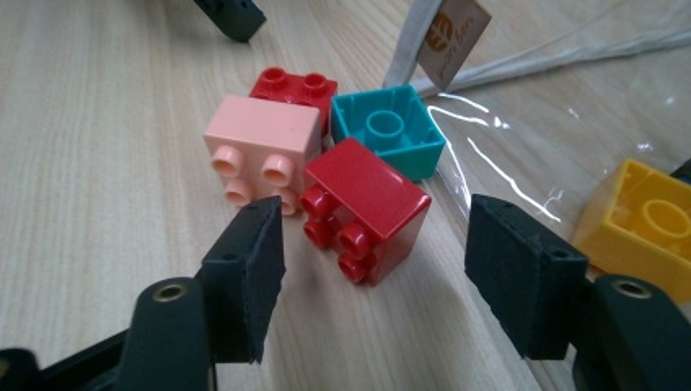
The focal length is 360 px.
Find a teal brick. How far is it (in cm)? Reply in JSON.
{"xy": [390, 127], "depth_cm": 12.8}
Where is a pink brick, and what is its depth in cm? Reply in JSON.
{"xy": [261, 136], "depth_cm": 10.4}
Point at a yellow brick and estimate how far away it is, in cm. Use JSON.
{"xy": [644, 224], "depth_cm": 10.3}
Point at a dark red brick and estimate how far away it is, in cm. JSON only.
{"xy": [367, 209], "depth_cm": 9.1}
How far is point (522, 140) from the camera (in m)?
0.150
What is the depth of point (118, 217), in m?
0.124
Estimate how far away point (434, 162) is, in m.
0.123
